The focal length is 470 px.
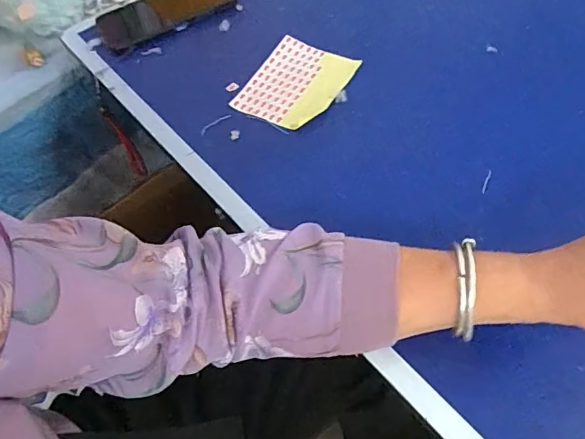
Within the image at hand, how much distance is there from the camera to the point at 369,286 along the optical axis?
308 mm

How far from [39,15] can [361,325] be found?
57.4cm

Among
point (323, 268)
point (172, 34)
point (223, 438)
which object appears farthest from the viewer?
point (172, 34)

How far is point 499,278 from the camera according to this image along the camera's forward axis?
0.280 metres

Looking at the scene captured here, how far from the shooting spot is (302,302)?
31.5 centimetres

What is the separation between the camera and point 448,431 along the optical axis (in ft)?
1.029

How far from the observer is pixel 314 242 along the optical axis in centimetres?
32.9

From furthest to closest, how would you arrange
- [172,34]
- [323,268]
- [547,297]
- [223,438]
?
[172,34] → [223,438] → [323,268] → [547,297]

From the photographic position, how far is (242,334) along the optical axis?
1.059 feet

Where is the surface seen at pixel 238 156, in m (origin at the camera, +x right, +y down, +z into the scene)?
(-0.051, -0.062, 0.467)

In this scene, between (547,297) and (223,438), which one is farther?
(223,438)

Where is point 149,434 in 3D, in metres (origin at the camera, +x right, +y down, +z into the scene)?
(-0.130, 0.199, 0.462)

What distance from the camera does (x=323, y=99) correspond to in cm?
48.9

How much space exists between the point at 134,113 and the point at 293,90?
6.75 inches

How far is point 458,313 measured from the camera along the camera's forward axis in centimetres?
29.4

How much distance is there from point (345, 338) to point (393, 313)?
0.123 ft

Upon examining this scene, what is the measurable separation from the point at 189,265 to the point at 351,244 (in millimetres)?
109

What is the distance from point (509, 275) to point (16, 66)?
619mm

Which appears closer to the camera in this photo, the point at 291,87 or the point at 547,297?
the point at 547,297

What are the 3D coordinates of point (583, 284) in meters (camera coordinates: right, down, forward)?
(0.168, 0.038, 0.257)

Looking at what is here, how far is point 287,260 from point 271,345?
6.1 centimetres

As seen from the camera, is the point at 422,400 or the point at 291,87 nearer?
the point at 422,400

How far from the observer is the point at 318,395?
553 millimetres
